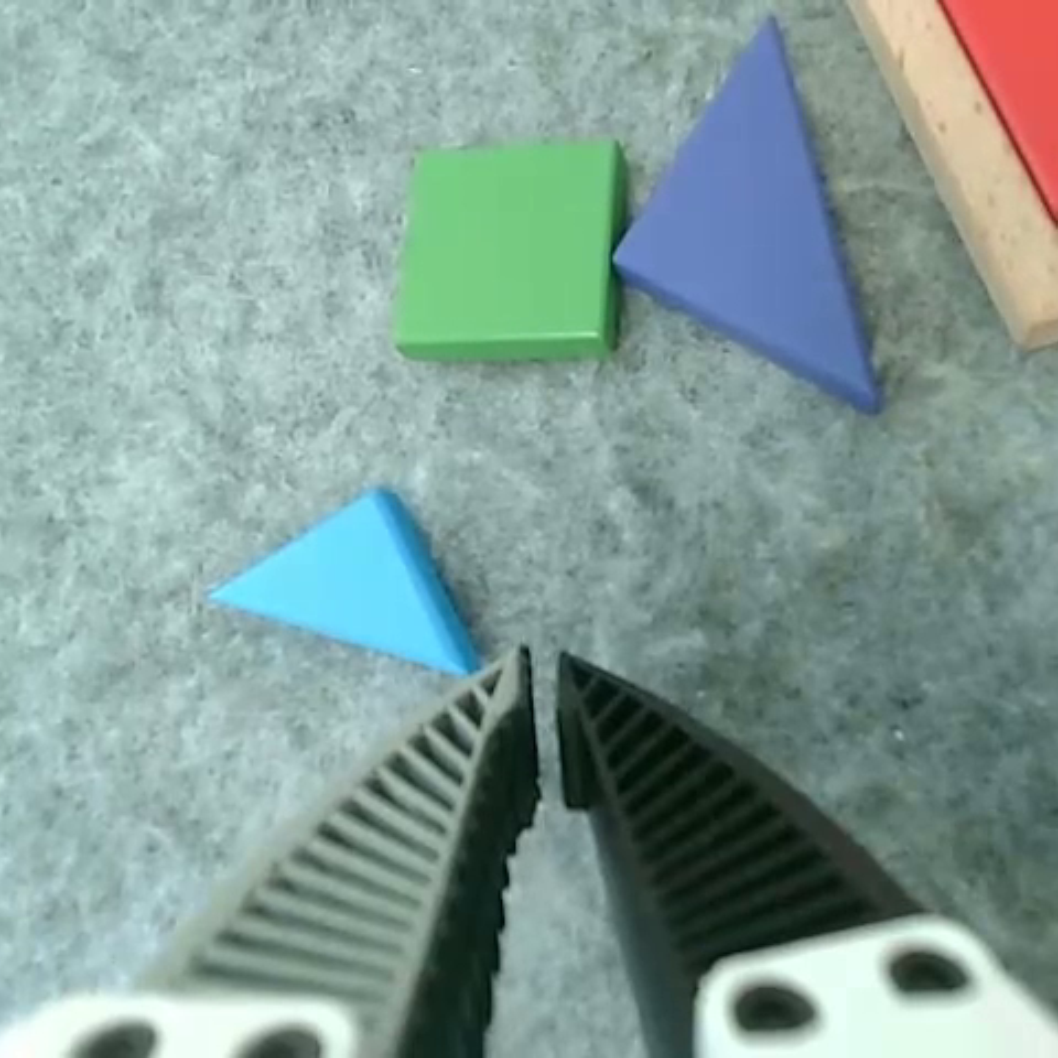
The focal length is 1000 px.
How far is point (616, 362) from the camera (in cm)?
16.8
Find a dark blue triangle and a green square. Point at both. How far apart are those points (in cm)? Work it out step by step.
Dark blue triangle: pixel (757, 221), depth ≈ 16.4 cm
Green square: pixel (508, 247), depth ≈ 17.2 cm
Offset in the image plane ≈ 4.2 cm
Depth offset = 17.2 − 16.4 = 0.8 cm
Distance = √(offset in the image plane² + depth offset²) = √(4.2² + 0.8²) = 4.3 cm
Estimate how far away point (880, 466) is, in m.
0.157
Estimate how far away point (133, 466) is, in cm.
18.5
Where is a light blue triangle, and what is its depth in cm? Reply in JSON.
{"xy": [351, 583], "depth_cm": 16.6}
